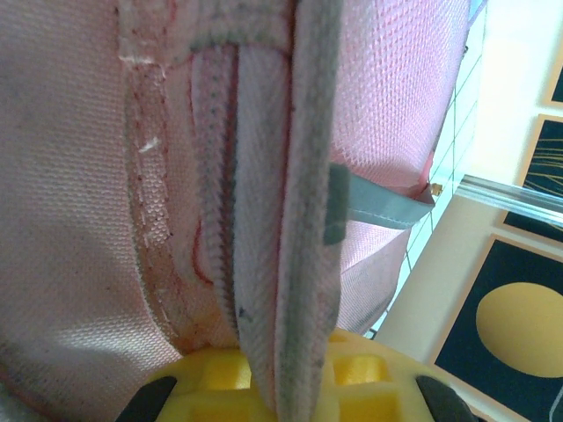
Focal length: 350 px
In this picture, how far from the camera is pixel (547, 164) (meters)? Return JSON.
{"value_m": 0.674}
Estimate the camera's range to pixel (460, 234). Use meters. Return JSON.
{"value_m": 0.798}
Less than 0.039 meters between the lens and pixel (129, 316)? Return JSON.
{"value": false}
How far is it from pixel (537, 66) over to pixel (460, 234) (meters)? Return JSON.
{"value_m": 0.384}
the depth at pixel (549, 230) (meters)? Return JSON.
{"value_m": 0.740}
What's the distance from my viewpoint to pixel (453, 293) (meters)? Return JSON.
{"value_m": 0.743}
Estimate depth: pixel (549, 98). Use meters. Return JSON.
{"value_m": 0.562}
